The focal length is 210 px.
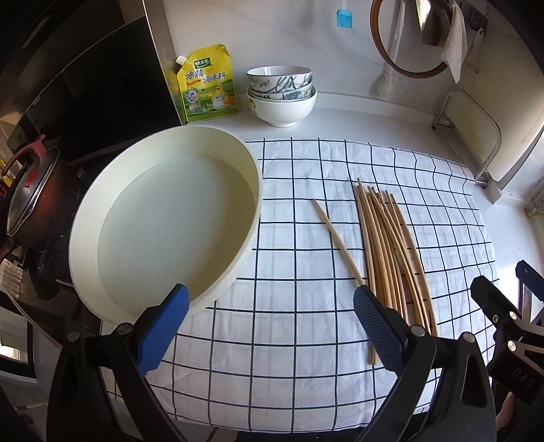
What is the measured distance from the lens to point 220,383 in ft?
0.59

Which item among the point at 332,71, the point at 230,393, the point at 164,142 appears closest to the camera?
the point at 230,393

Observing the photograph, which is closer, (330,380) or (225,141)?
(330,380)

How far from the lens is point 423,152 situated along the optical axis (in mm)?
357

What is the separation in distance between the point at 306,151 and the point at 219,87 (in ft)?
0.81

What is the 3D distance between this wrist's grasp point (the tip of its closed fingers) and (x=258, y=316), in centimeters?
11.3

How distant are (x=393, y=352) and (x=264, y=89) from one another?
37.0 centimetres

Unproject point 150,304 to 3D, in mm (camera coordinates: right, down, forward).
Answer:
(-144, 90, 205)

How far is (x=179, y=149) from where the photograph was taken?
304mm

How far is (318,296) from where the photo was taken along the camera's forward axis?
229 millimetres

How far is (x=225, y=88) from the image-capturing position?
0.37 metres

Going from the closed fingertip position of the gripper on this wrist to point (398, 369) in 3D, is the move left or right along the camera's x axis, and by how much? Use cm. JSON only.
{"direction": "right", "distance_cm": 4.9}

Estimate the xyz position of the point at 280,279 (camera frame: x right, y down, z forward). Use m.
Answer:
(0.010, 0.061, 0.242)

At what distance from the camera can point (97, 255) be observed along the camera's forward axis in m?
0.24

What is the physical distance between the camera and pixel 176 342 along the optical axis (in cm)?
20.4

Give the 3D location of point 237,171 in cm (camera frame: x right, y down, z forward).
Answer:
(-5.0, -8.2, 29.5)

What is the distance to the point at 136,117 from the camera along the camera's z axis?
1.160 feet

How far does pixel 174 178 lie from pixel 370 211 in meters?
0.30

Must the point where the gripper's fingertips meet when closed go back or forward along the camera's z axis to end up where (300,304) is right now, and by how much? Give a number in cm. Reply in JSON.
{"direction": "forward", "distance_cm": 9.6}

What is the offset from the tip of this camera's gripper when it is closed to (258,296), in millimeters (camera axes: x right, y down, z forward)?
(-15, 45, 102)

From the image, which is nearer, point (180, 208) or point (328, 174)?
point (180, 208)

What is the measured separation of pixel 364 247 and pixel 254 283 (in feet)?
0.49

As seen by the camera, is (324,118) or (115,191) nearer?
(115,191)

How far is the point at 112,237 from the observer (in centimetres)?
25.2

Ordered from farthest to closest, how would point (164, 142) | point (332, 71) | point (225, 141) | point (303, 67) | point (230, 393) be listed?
1. point (332, 71)
2. point (303, 67)
3. point (164, 142)
4. point (225, 141)
5. point (230, 393)

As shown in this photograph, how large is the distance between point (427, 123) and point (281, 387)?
26.51 inches

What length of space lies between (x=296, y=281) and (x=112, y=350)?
0.21 meters
